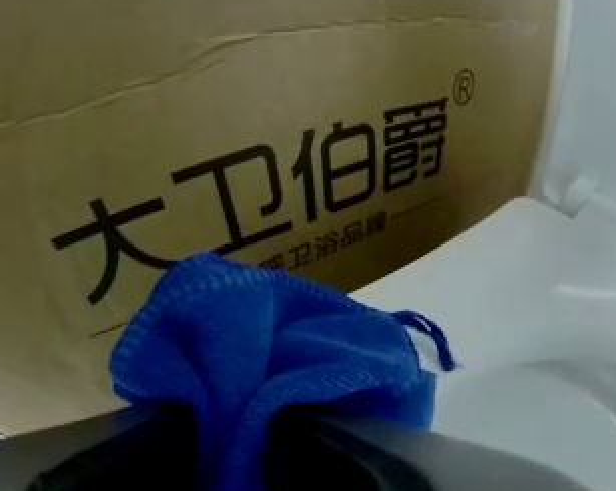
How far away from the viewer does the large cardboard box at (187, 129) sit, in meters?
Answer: 0.171
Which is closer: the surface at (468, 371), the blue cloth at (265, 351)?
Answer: blue cloth at (265, 351)
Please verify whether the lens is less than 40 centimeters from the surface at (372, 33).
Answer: Yes.
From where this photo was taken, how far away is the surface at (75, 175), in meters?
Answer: 0.145
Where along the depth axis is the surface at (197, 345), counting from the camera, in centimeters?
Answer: 9.1
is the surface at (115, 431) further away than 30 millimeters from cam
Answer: Yes.
